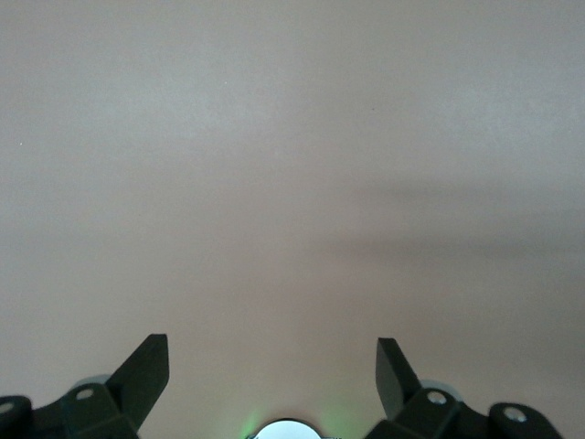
Let me know the depth of point (260, 411).
A. 444 mm
B. 711 mm
Answer: B. 711 mm
Say the depth of point (253, 198).
A. 967 mm
B. 613 mm
C. 1523 mm
Answer: B. 613 mm
What is the depth value of point (530, 419)?
A. 43 mm
B. 63 mm
C. 94 mm
D. 138 mm
Answer: C. 94 mm
